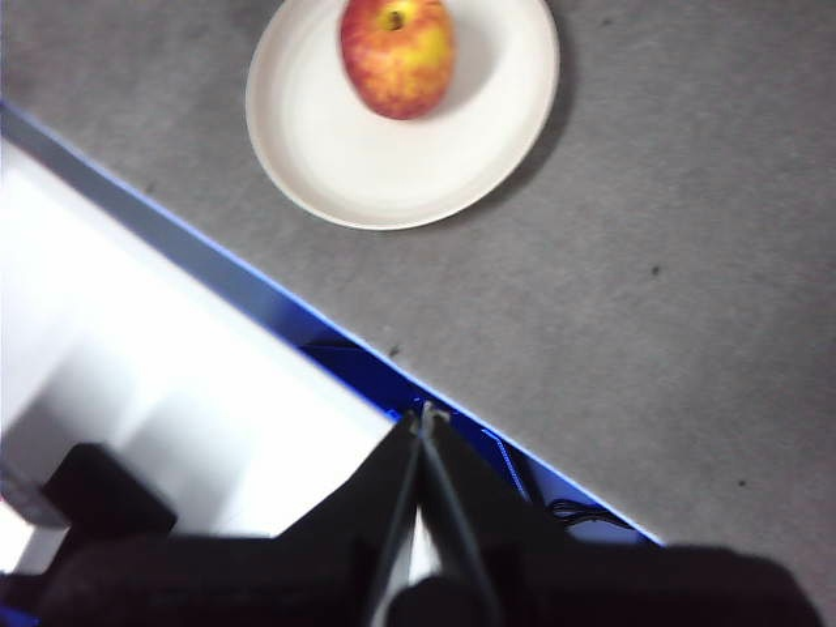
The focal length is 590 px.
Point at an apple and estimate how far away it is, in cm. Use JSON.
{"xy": [399, 55], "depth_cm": 32.9}
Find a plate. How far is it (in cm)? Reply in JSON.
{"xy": [340, 157], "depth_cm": 39.4}
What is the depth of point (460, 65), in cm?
39.1
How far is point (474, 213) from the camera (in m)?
0.38
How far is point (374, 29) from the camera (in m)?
0.33
